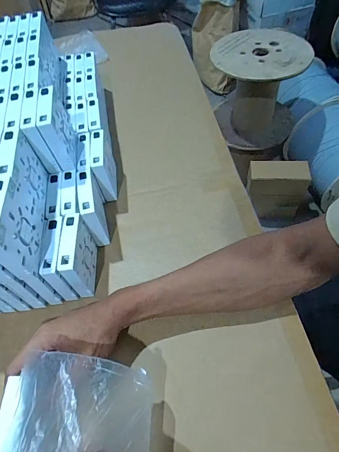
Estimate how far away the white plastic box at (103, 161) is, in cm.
51.8
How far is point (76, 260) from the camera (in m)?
0.407
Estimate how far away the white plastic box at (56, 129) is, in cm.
44.3
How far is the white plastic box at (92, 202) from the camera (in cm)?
46.7
